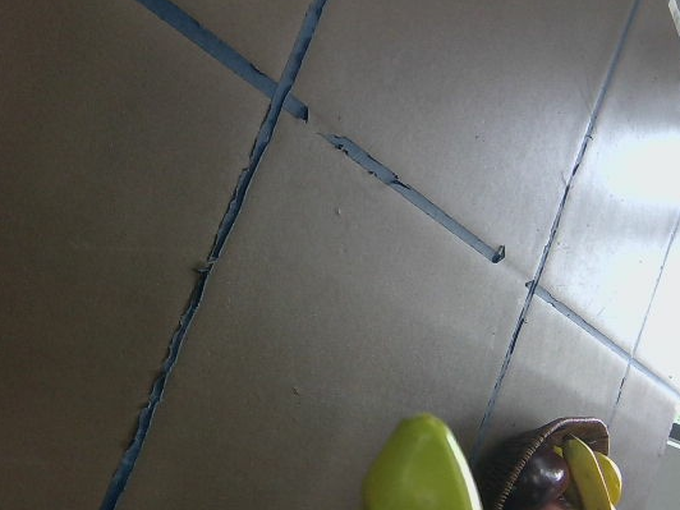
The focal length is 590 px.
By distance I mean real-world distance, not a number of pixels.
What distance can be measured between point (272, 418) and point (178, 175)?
17.7 centimetres

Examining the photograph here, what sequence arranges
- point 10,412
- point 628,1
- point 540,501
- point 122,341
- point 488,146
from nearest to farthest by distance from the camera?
point 10,412, point 122,341, point 488,146, point 540,501, point 628,1

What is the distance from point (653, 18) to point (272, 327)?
631 mm

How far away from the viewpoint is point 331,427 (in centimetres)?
43.9

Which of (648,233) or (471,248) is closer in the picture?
(471,248)

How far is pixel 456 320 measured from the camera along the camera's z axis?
535mm

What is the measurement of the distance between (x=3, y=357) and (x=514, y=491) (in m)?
0.507

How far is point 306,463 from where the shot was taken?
42.8 centimetres

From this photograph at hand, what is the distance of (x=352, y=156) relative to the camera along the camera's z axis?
398 millimetres

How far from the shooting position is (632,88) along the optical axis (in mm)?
714

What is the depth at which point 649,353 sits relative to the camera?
3.243 feet

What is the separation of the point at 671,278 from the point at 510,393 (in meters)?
0.514

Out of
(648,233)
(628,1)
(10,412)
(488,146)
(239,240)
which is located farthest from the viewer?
(648,233)

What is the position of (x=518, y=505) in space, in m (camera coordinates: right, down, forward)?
(0.180, 0.254, 0.606)

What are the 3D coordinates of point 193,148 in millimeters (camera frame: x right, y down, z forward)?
(-77, -56, 311)

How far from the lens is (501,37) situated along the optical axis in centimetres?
49.5

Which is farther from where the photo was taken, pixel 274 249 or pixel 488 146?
pixel 488 146

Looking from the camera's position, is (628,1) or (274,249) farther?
(628,1)

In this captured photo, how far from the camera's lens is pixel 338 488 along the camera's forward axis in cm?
46.1

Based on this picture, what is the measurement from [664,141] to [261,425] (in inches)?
28.30

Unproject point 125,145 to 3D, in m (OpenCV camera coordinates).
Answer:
(-0.104, -0.053, 0.285)

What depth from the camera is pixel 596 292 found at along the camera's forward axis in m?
0.760

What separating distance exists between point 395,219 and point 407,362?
12.6 centimetres
